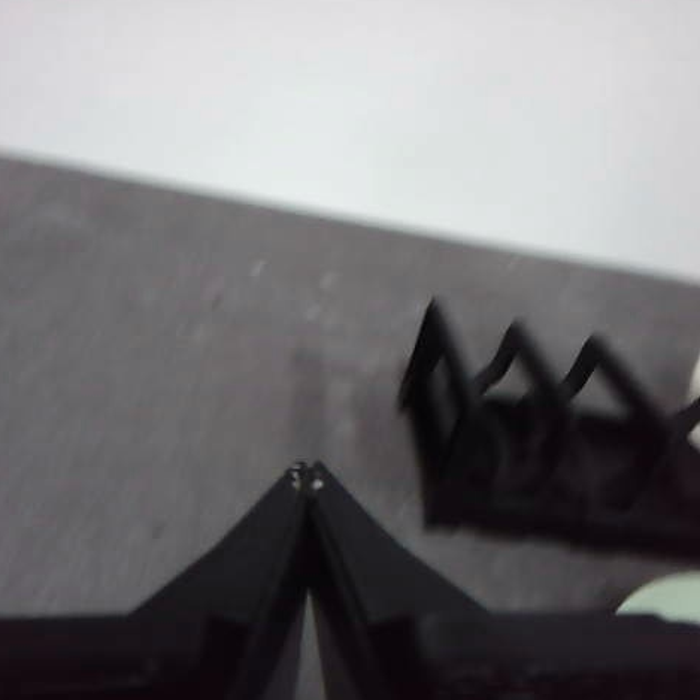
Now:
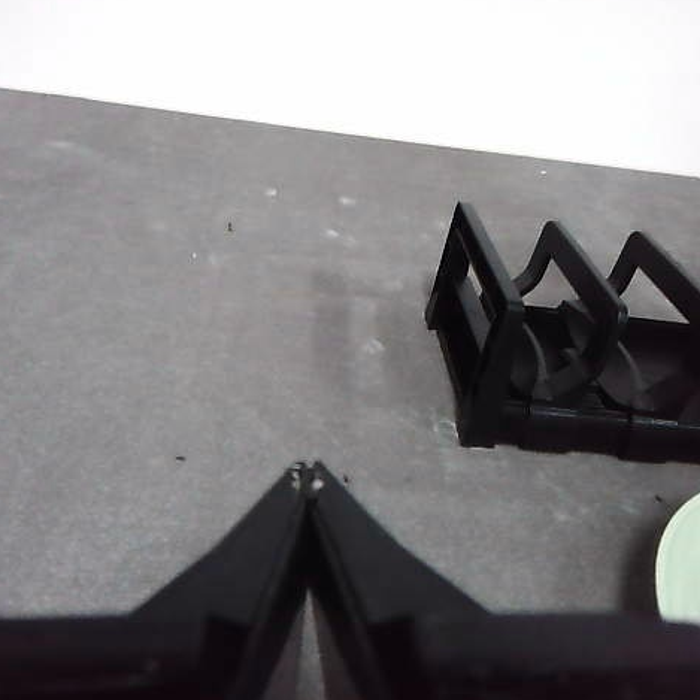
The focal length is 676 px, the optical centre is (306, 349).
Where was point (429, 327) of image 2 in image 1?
[400, 412]
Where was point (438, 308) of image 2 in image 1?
[409, 393]
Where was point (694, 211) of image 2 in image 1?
[652, 306]
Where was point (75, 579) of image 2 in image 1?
hidden
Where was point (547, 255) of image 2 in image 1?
[511, 351]
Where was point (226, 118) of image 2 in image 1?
[216, 194]
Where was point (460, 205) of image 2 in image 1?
[434, 298]
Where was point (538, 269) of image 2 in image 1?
[502, 364]
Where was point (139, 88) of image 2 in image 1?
[136, 161]
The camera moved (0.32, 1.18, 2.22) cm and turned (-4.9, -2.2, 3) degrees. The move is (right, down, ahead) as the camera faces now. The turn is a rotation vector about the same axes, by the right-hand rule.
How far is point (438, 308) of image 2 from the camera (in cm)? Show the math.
In image 1: (409, 393)
Lens distortion: small
Without the rotation = (409, 393) rotated by (4.9, 2.2, -3) degrees = (436, 329)
Shift in y = 329 - 308 = 21 px
Pixels from centre = 329 - 349 = -20 px
Depth = (focal length * move down - pixels from centre * move ahead) / shift = (676 * 1.18 - (-20) * 2.22) / 21 = (797.68 - (-44.4)) / 21 = 842.08 / 21 = 40.1 cm
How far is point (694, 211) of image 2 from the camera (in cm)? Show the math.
In image 1: (652, 306)
Lens distortion: small
Without the rotation = (652, 306) rotated by (4.9, 2.2, -3) degrees = (685, 227)
Shift in y = 227 - 211 = 16 px
Pixels from centre = 227 - 349 = -122 px
Depth = (focal length * move down - pixels from centre * move ahead) / shift = (676 * 1.18 - (-122) * 2.22) / 16 = (797.68 - (-270.84)) / 16 = 1068.52 / 16 = 66.8 cm
